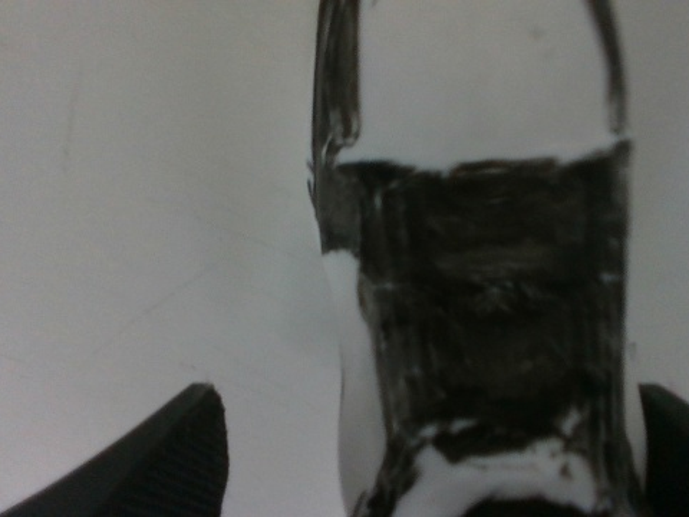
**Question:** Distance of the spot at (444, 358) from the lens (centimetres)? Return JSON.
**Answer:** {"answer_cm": 8.2}

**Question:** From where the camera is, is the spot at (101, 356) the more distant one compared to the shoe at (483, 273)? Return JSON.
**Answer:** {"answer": true}

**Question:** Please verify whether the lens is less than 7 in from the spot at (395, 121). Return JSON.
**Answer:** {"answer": true}

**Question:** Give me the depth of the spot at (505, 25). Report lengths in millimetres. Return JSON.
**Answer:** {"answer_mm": 81}

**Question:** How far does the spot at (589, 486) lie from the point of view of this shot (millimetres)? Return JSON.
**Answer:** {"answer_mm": 79}

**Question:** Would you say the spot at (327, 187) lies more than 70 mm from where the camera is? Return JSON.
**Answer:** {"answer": true}

